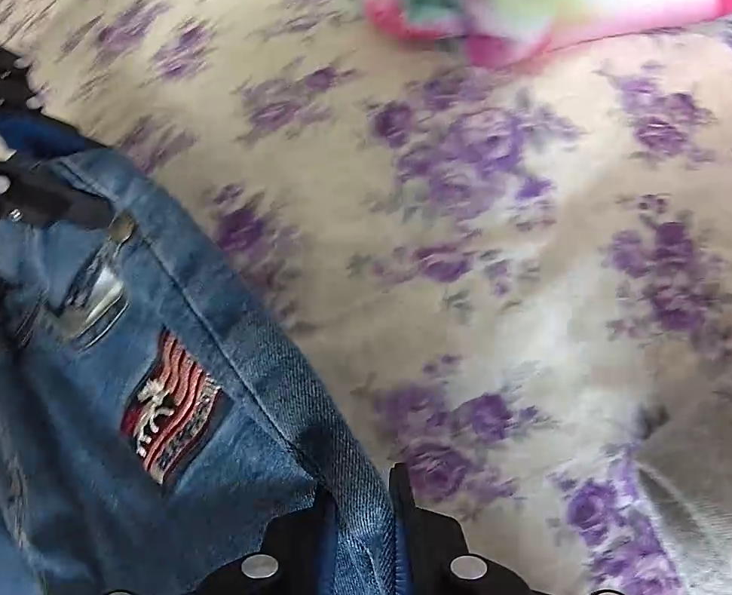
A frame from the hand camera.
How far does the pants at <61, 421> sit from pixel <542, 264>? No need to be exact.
About 19 cm apart.
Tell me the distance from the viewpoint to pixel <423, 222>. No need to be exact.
Maybe 16 cm.
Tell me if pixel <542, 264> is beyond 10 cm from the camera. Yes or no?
Yes
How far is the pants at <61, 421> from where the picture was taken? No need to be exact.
I'd say 15 cm.
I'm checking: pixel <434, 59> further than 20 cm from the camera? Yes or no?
No
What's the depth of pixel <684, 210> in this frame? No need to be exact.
Pixel <684, 210> sits about 14 cm away.
